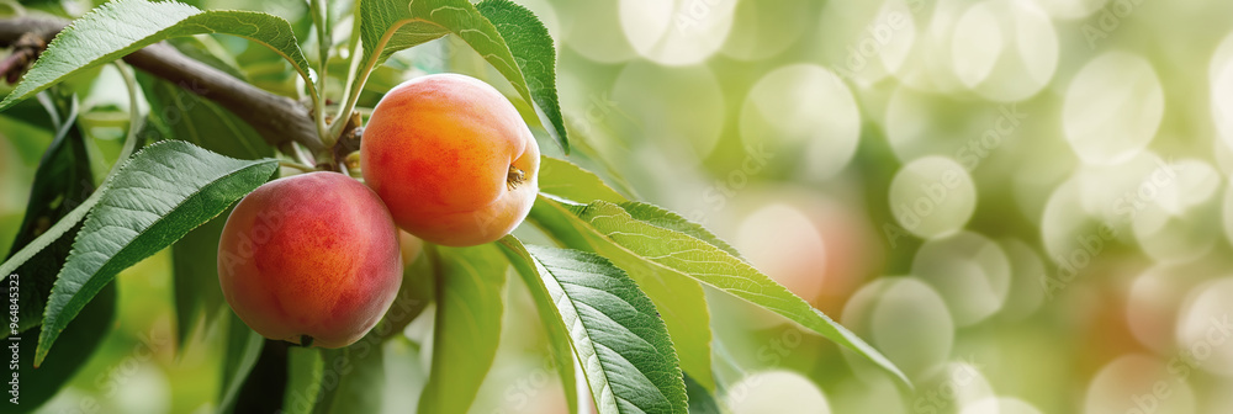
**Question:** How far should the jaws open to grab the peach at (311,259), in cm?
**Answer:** 6.4 centimeters

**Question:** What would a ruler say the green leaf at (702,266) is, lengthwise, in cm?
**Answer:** 14.2 centimeters

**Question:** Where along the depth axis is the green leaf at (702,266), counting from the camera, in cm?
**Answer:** 33.3 centimeters

